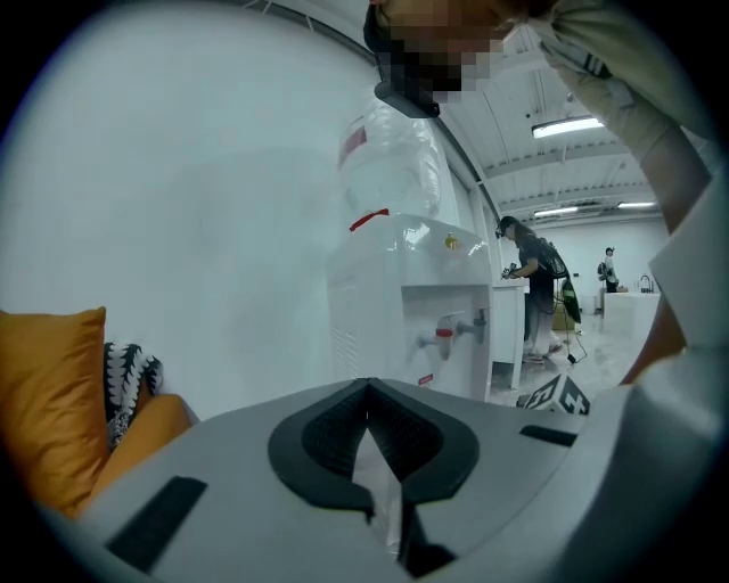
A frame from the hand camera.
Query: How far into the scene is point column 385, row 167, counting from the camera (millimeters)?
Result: 315
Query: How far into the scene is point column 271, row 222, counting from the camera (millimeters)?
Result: 415
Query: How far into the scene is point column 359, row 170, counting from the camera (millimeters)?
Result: 332
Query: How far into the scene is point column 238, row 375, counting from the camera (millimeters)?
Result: 349
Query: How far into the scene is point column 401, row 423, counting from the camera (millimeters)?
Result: 69
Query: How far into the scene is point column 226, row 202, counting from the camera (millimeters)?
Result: 333
